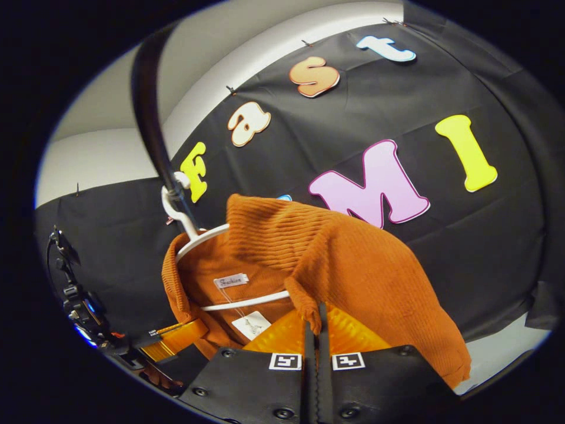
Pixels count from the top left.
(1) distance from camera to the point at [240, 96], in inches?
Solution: Depth: 31.5 inches.
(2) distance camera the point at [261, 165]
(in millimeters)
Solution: 782 millimeters from the camera.
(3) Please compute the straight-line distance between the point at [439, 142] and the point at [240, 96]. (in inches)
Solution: 36.8 inches or so.
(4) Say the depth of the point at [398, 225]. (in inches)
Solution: Looks like 20.7 inches.
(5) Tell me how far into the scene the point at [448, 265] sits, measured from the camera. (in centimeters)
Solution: It's roughly 44.7 centimeters from the lens.
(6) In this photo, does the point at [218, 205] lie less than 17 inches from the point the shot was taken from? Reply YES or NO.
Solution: NO
